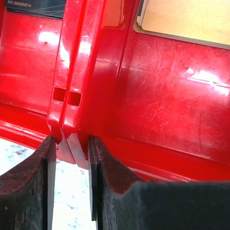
Does the gold card seen at (x=217, y=12) appear on the left or right relative to the tool tip?
(A) right (B) left
A
Let me know the depth of the gold card seen at (x=217, y=12).
(A) 15cm (B) 8cm
A
